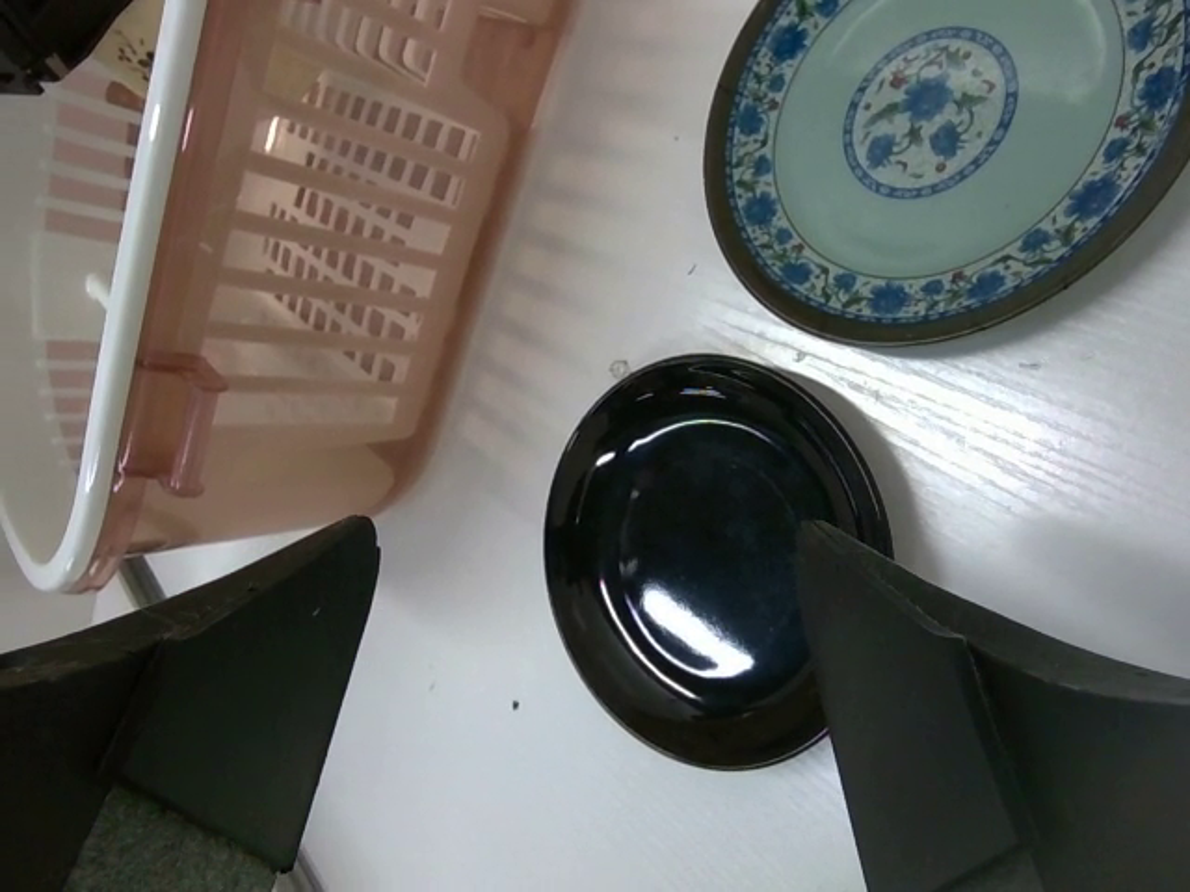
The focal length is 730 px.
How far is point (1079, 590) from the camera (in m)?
0.203
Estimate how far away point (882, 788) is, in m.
0.102
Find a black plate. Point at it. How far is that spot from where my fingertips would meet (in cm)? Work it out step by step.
Where the fingertips would meet: pixel (582, 534), depth ≈ 14.9 cm
Black plate: pixel (692, 474), depth ≈ 27.9 cm
Forward = object depth - fingertip depth = 27.9 - 14.9 = 13.0 cm
Right of the fingertips ≈ 3.7 cm
Down from the fingertips ≈ -0.6 cm
Total distance = sqrt(forward^2 + right^2 + down^2) = sqrt(13.0^2 + 3.7^2 + (-0.6)^2) = 13.5 cm
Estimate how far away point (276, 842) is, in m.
0.106
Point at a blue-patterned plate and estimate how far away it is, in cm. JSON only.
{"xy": [926, 162], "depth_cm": 23.3}
